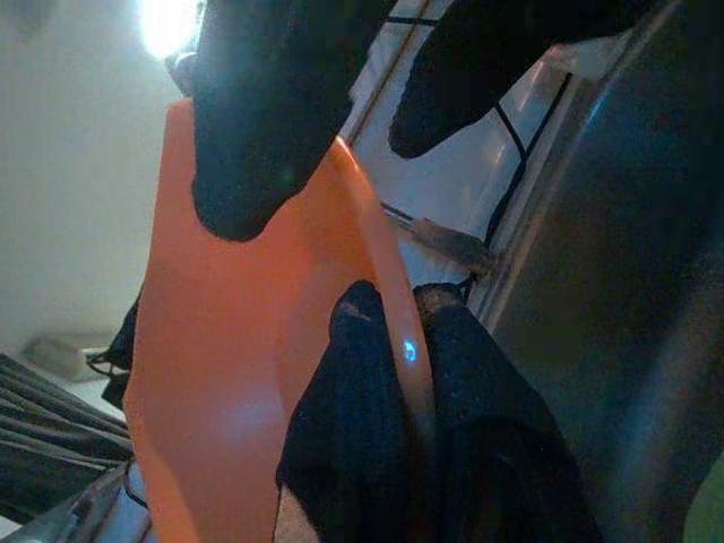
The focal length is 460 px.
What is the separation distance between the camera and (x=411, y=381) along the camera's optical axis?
0.221 feet

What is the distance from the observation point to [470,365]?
0.067m

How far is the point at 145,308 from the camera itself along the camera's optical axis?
213 mm

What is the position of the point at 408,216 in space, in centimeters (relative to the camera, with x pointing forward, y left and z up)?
(46.4, -4.0, 5.6)

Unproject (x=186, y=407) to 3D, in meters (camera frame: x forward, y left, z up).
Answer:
(0.216, 0.087, -0.064)

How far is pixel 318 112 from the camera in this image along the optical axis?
70mm

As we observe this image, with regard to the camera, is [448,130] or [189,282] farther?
[189,282]

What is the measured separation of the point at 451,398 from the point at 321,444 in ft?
0.061

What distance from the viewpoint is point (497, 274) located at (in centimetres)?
44.3

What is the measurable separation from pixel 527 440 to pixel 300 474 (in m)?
0.030

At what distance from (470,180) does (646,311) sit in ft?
0.750

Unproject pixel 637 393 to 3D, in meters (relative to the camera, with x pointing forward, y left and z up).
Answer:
(0.388, -0.227, -0.102)

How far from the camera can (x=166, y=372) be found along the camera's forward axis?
0.715 ft

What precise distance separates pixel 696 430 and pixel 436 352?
0.386 m

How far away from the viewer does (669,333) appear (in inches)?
15.50

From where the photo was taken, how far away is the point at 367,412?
0.064m

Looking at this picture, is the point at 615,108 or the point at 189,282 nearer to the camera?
the point at 189,282

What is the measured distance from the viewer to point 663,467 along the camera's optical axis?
13.98 inches

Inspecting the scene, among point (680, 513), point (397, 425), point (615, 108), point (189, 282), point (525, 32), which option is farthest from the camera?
point (615, 108)

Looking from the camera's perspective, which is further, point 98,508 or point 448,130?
point 98,508

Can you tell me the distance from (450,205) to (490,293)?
5.24 inches

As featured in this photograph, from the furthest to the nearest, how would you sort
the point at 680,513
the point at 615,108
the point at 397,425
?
1. the point at 615,108
2. the point at 680,513
3. the point at 397,425
